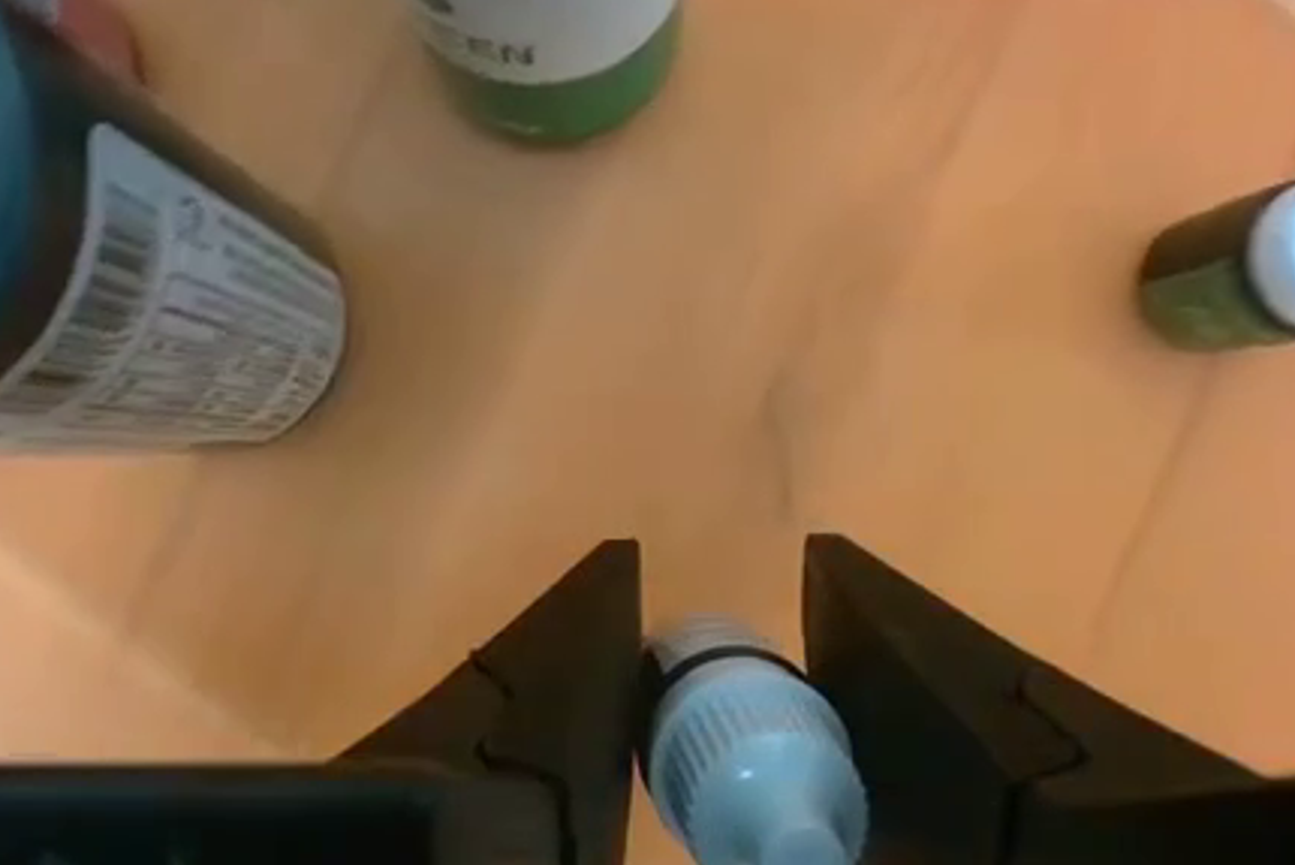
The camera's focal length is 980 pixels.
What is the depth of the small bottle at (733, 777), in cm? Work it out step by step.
True size ≈ 1.7 cm
Endpoints: (669, 824), (832, 705)
Apparent size = √((832 - 669)² + (824 - 705)²) = 202 px
Depth = focal length × true size / apparent size = 980 × 1.7 / 202 = 8.2 cm
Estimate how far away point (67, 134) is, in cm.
6.6
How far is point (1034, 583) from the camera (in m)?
0.147
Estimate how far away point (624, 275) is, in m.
0.146
